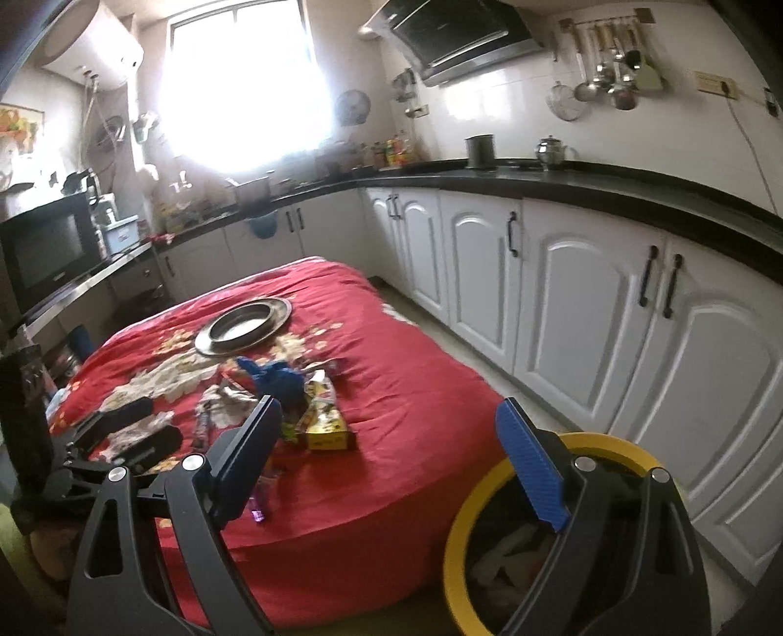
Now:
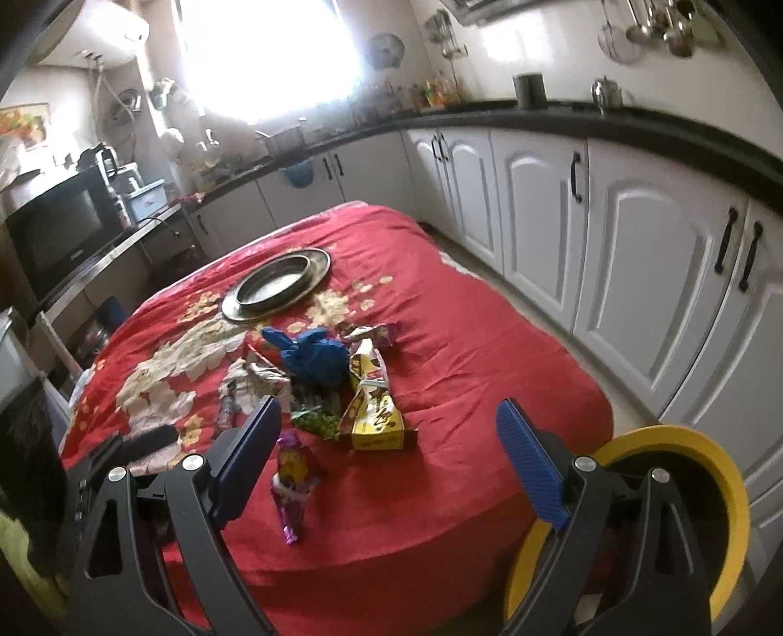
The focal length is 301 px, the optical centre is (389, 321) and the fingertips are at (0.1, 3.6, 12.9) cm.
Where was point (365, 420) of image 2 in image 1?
[317, 425]
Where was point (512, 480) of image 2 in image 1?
[433, 470]
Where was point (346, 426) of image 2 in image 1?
[302, 428]
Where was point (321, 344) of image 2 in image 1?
[283, 371]
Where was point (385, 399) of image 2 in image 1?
[333, 411]
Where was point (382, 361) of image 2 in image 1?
[331, 386]
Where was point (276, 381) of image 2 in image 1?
[246, 401]
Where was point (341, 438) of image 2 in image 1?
[299, 438]
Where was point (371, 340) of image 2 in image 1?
[323, 370]
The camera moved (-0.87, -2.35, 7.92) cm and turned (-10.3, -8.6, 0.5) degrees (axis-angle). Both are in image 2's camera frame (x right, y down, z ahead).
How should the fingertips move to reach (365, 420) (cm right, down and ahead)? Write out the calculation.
Match in image 1: (317, 425)
Lens distortion: too large to triangulate
Estimated depth ≈ 21.4 cm
Right of the camera ≈ -1.8 cm
Down from the camera ≈ 7.3 cm
From the fingertips = (right, down, depth) - fingertips = (-1.8, 7.3, 21.4) - (0.1, 3.6, 12.9) = (-1.9, 3.7, 8.5) cm
Between the fingers? no
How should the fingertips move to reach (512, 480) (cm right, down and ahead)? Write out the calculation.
Match in image 1: (433, 470)
Lens distortion: too large to triangulate
Estimated depth ≈ 17.5 cm
Right of the camera ≈ 8.6 cm
Down from the camera ≈ 11.1 cm
From the fingertips = (right, down, depth) - fingertips = (8.6, 11.1, 17.5) - (0.1, 3.6, 12.9) = (8.5, 7.5, 4.6) cm
Between the fingers? no
